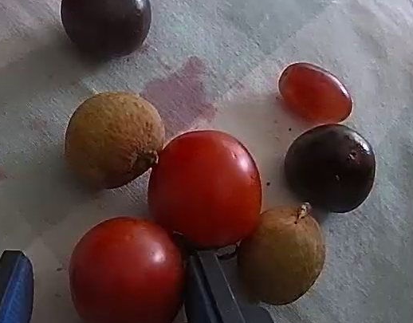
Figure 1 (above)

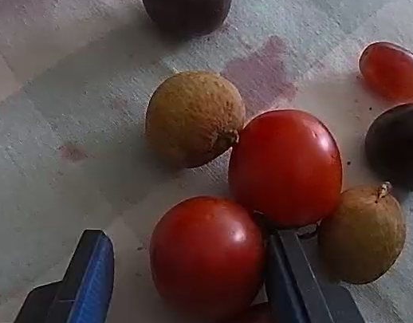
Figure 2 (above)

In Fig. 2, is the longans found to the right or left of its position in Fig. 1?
Right
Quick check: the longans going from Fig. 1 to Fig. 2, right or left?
Right
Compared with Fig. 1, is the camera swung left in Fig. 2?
Yes
